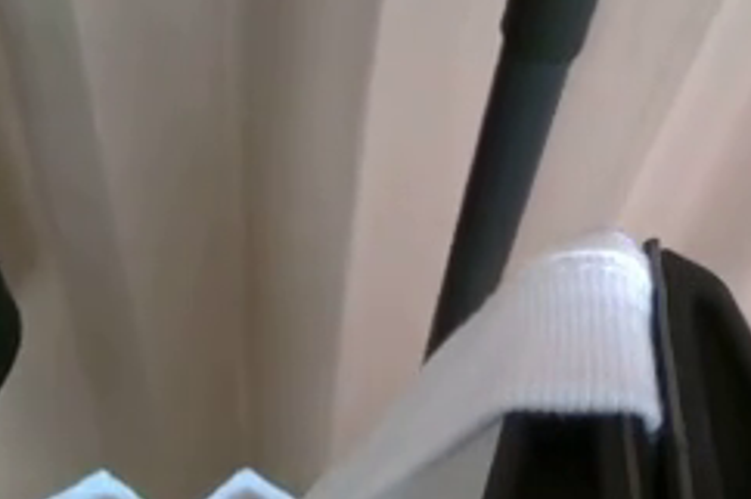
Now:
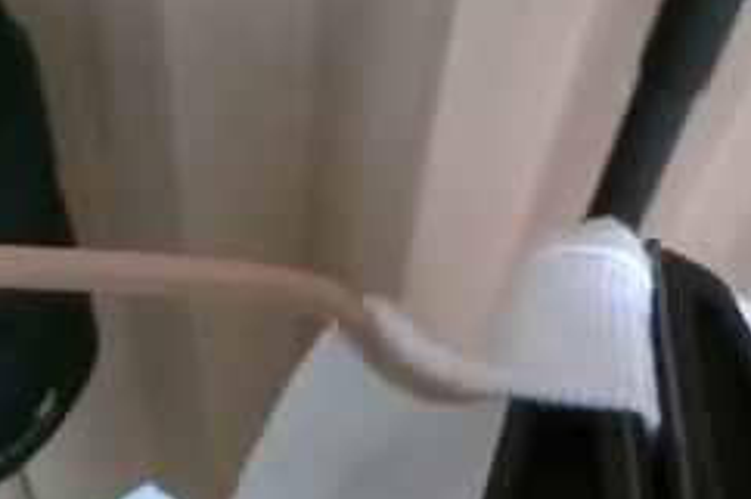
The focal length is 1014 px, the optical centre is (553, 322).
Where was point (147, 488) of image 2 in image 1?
[100, 473]
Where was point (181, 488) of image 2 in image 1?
[134, 475]
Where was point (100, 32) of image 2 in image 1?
[9, 0]
